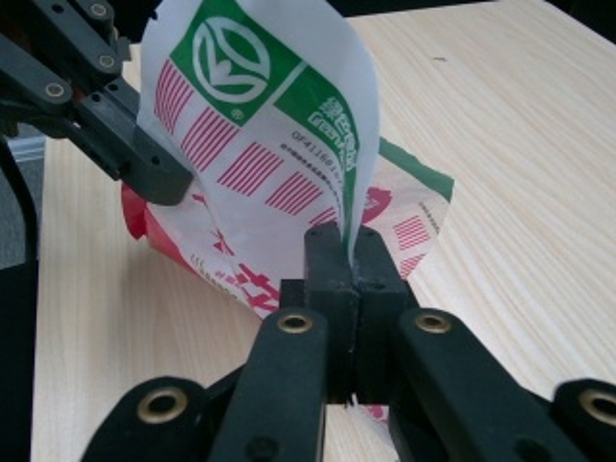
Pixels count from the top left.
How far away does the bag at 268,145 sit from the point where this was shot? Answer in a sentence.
Looking through the camera, the bag at 268,145 is about 103 mm away.
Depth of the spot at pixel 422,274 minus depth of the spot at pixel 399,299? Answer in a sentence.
Relative to the camera, the spot at pixel 422,274 is deeper than the spot at pixel 399,299 by 188 mm.
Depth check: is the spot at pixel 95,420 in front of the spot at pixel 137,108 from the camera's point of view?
nope
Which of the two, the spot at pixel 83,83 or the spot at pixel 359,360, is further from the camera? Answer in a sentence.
Of the spot at pixel 83,83 and the spot at pixel 359,360, the one sitting further away is the spot at pixel 83,83.
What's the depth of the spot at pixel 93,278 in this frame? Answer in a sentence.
From where the picture was taken, the spot at pixel 93,278 is about 252 mm away.
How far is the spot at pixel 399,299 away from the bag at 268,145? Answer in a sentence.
The spot at pixel 399,299 and the bag at 268,145 are 49 mm apart.
